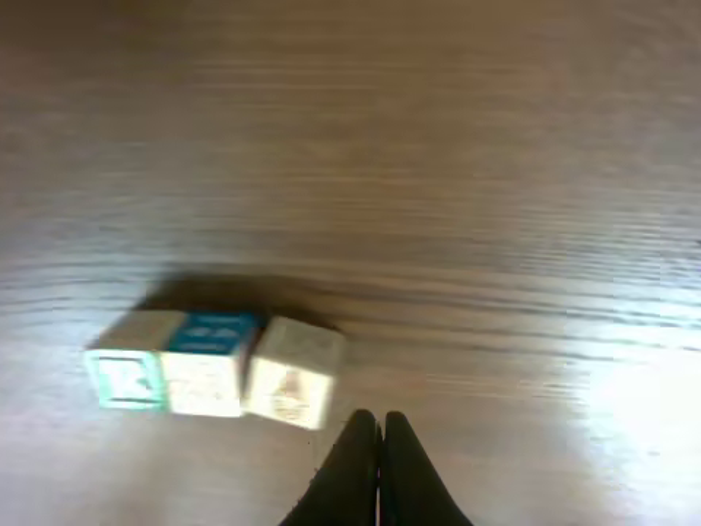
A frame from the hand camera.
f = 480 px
How far from the camera would you say the pale block near <295, 371> is?
0.179 m

The surface at <95, 430> is less than 0.4 m from camera, true? Answer yes or no.
yes

For this image, determine the depth of the surface at <67, 167>.
0.192 m

